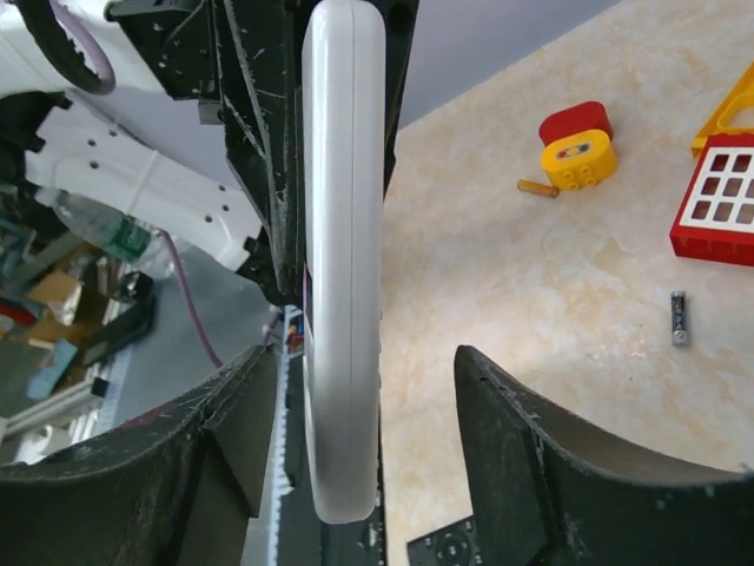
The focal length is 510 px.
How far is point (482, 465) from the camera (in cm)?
11.0
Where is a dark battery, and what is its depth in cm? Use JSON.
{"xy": [678, 300], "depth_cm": 37.7}
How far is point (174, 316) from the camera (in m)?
0.810
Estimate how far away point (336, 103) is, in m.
0.112
